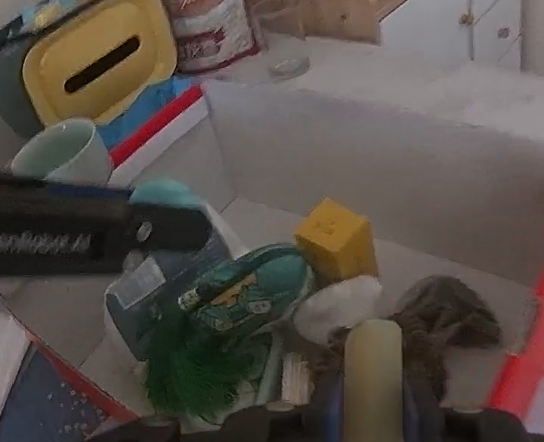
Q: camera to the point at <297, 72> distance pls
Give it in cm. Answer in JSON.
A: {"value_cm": 59.7}
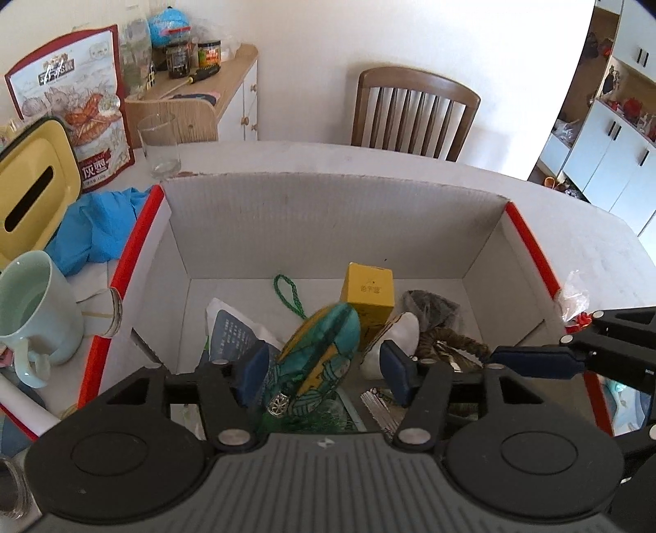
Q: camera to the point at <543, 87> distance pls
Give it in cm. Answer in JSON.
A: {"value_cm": 85.9}
